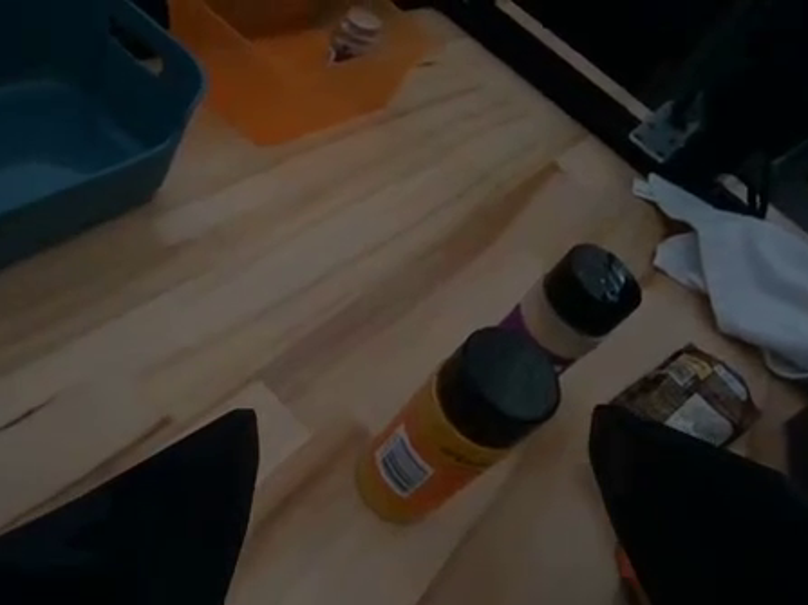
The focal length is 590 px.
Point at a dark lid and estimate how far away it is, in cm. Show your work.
Position in the image: (499, 394)
Edge pixels: (459, 348), (535, 425)
Span in pixels = √((535 − 459)² + (425 − 348)²) = 108 px
Physical span ≈ 4.2 cm
Distance from the camera = focal length × physical span / span in pixels = 590 × 4.2 / 108 = 22.9 cm
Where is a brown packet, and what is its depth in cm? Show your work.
Position in the image: (691, 394)
Edge pixels: (649, 372), (752, 420)
Span in pixels = √((752 − 649)² + (420 − 372)²) = 114 px
Physical span ≈ 8.8 cm
Distance from the camera = focal length × physical span / span in pixels = 590 × 8.8 / 114 = 45.5 cm
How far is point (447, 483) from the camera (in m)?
0.262
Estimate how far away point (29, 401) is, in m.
0.266
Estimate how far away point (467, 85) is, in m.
0.620
